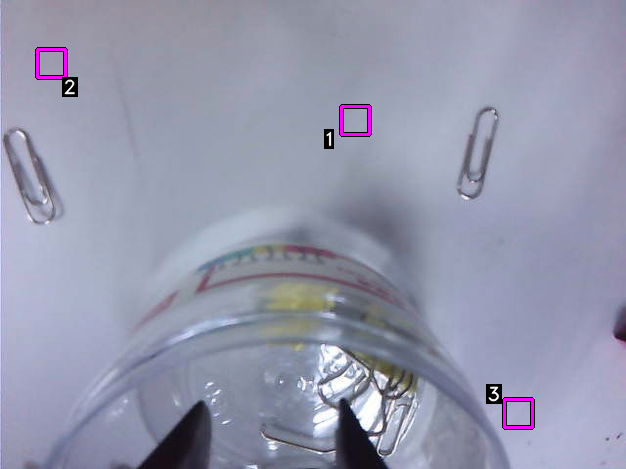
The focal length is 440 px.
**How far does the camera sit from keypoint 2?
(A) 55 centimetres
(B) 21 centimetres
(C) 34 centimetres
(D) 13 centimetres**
D

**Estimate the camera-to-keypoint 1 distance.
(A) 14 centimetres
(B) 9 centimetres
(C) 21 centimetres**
A

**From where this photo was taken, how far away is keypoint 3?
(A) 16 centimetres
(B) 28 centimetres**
A

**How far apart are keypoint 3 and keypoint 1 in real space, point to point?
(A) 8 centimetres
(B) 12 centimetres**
B

